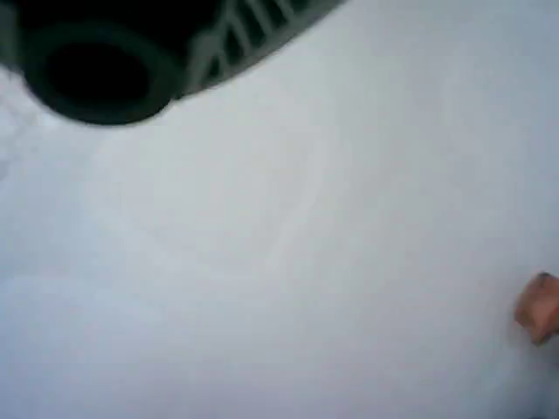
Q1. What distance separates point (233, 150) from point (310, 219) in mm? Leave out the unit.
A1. 62

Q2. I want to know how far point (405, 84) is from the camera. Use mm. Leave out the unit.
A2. 224

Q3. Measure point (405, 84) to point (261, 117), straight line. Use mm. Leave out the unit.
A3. 84

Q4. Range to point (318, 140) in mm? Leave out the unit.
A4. 230

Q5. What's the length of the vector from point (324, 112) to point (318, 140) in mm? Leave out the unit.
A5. 16

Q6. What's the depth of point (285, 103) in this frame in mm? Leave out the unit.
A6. 227

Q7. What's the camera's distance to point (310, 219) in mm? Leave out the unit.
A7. 239

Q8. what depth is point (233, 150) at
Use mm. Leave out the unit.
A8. 232

